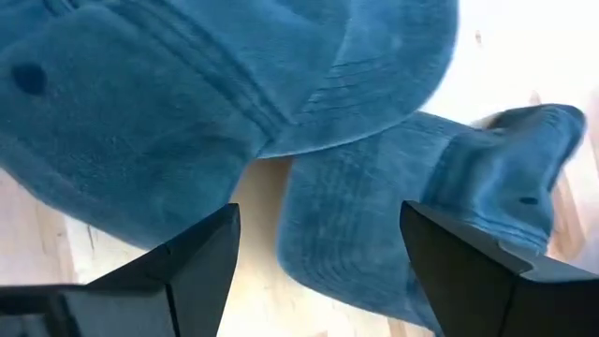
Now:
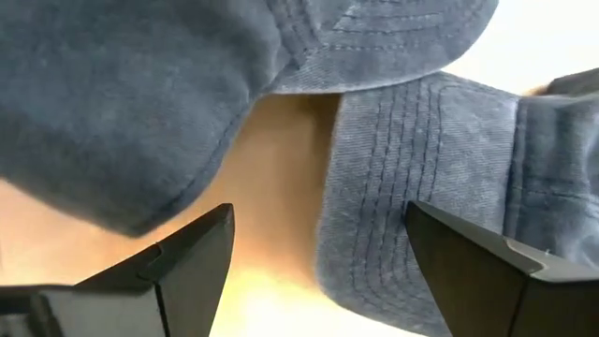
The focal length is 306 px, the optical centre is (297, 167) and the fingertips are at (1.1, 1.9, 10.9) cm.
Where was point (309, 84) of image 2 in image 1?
[284, 150]
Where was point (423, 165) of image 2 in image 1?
[356, 191]
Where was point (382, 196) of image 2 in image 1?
[322, 211]
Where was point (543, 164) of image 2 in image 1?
[445, 193]
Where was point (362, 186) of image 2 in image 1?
[308, 204]
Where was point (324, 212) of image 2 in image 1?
[281, 220]
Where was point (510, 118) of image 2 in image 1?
[436, 154]
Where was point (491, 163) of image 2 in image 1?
[410, 190]
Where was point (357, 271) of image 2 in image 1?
[307, 260]
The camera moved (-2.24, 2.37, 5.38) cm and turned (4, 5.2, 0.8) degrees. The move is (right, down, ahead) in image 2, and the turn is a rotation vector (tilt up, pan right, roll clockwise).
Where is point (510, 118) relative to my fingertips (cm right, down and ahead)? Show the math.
Match in image 1: (436, 154)
Lens distortion: small
Without the rotation = (436, 154) rotated by (-4, -5.2, -0.8) degrees = (404, 174)
Disparity in x = 404 − 510 = -106 px
Pixels from centre = 404 − 297 = 107 px
Depth = (focal length × move right − pixels from centre × move ahead) / disparity = (306 × (-2.24) − 107 × 5.38) / (-106) = (-685.44 − 575.66) / (-106) = -1261.1 / (-106) = 11.9 cm
Right of the camera = (x − centre x) × depth / focal length = (510 − 297) × 11.9 / 306 = 8.3 cm
Down from the camera = (y − centre y) × depth / focal length = (118 − 167) × 11.9 / 306 = -1.9 cm
From the fingertips = (right, down, depth) − fingertips = (8.3, -1.9, 11.9) − (1.1, 1.9, 10.9) = (7.2, -3.8, 1.0) cm
Would the fingertips close on that exact spot? no
